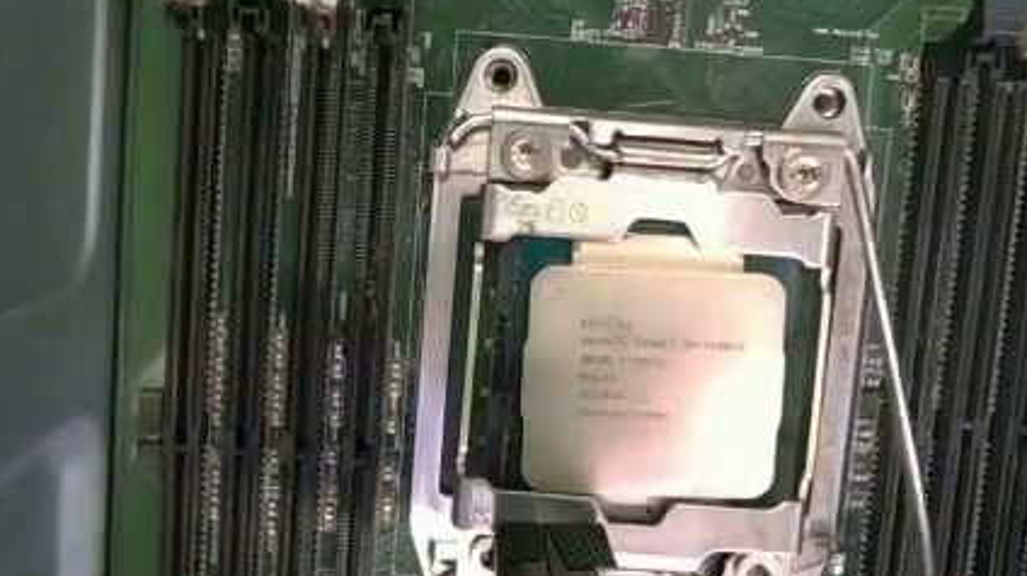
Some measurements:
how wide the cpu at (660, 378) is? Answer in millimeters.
Something like 44 millimeters.
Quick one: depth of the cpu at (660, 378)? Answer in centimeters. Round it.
That's 16 centimeters.
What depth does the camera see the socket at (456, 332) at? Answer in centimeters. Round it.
I'd estimate 17 centimeters.
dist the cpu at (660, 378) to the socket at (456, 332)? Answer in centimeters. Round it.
4 centimeters
